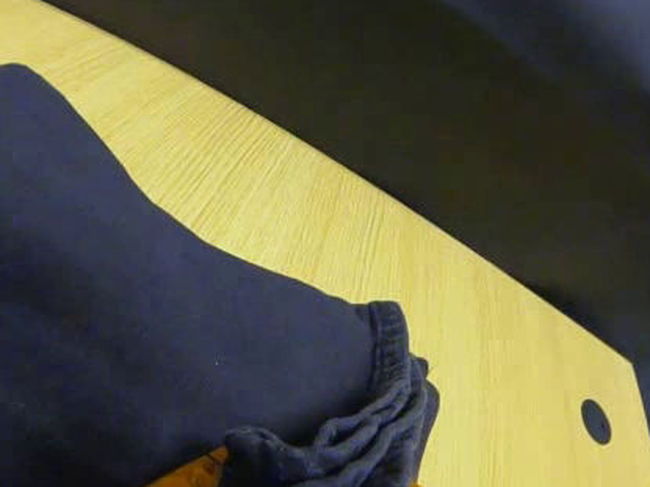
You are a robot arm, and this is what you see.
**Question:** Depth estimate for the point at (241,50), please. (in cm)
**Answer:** 34.8 centimeters

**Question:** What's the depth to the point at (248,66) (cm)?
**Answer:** 35.8 centimeters

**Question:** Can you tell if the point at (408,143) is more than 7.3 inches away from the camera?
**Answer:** yes

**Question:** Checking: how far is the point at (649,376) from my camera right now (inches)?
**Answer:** 18.9 inches

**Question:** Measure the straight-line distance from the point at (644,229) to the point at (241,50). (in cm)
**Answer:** 38.3 centimeters

